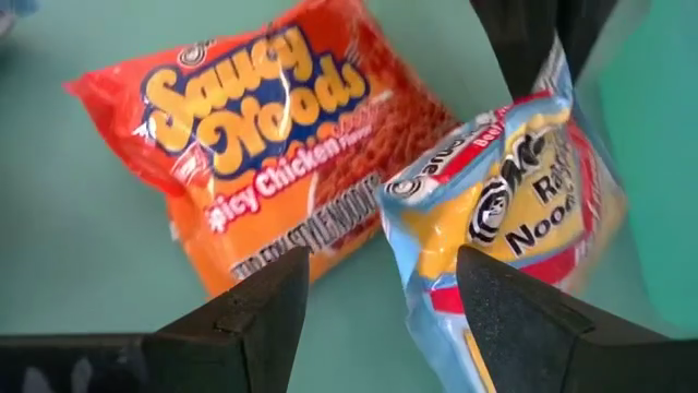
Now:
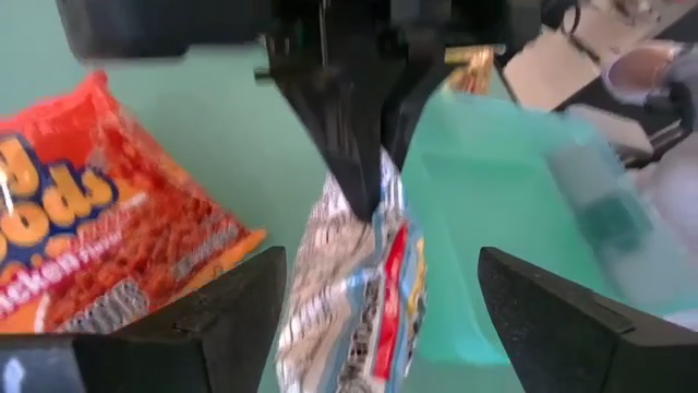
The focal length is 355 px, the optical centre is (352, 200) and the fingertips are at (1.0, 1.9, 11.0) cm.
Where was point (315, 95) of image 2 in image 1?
out of view
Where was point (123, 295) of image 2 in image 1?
[369, 186]
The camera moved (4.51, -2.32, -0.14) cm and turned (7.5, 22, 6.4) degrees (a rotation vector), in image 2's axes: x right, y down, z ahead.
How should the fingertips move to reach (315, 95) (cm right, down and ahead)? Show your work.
Match in image 1: out of view, so can't triangulate
Estimated depth ~ 14.4 cm
Right of the camera = (x - centre x) * depth / focal length = (315 - 352) * 14.4 / 355 = -1.5 cm
Down from the camera = (y - centre y) * depth / focal length = (95 - 200) * 14.4 / 355 = -4.3 cm
From the fingertips = (right, down, depth) - fingertips = (-1.5, -4.3, 14.4) - (1.0, 1.9, 11.0) = (-2.5, -6.2, 3.4) cm
Would closing now pinch that exact spot? no
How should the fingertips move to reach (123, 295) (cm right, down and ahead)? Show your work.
Match in image 1: (369, 186)
Lens distortion: small
With the camera's turn undone = (369, 186) rotated by (-7.5, -22, -6.4) degrees = (229, 240)
Parallax in x = 229 - 123 = 106 px
Pixels from centre = 229 - 352 = -123 px
Depth = (focal length * move right - pixels from centre * move ahead) / parallax = (355 * 4.51 - (-123) * (-0.14)) / 106 = (1601.05 - 17.22) / 106 = 1583.83 / 106 = 14.9 cm
Right of the camera = (x - centre x) * depth / focal length = (123 - 352) * 14.9 / 355 = -9.6 cm
Down from the camera = (y - centre y) * depth / focal length = (295 - 200) * 14.9 / 355 = 4.0 cm
From the fingertips = (right, down, depth) - fingertips = (-9.6, 4.0, 14.9) - (1.0, 1.9, 11.0) = (-10.6, 2.1, 3.9) cm
Would closing now pinch that exact spot? no
